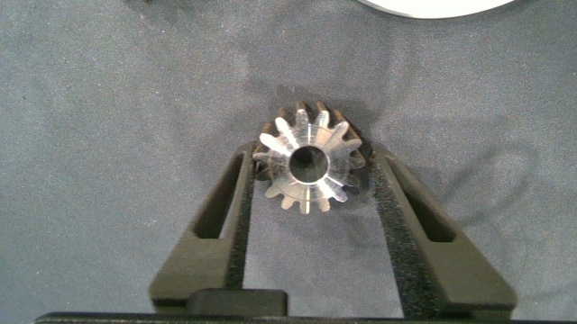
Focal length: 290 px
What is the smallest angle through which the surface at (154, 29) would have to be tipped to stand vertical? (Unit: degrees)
90

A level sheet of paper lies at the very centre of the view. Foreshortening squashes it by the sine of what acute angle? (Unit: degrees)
70

